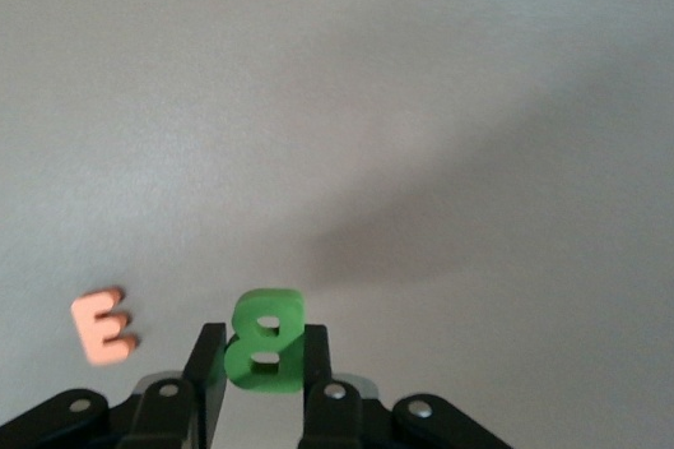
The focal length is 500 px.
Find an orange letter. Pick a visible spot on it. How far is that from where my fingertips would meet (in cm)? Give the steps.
Where the fingertips would meet: pixel (263, 367), depth ≈ 16.4 cm
Orange letter: pixel (100, 328), depth ≈ 22.0 cm
Ahead = object depth - fingertip depth = 22.0 - 16.4 = 5.6 cm
Right of the fingertips ≈ -7.7 cm
Down from the fingertips ≈ 0.4 cm
Distance = √(ahead² + right² + down²) = √(5.6² + (-7.7)² + 0.4²) = 9.5 cm
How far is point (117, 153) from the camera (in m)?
0.214
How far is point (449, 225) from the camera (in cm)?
20.7
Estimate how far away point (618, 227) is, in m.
0.201
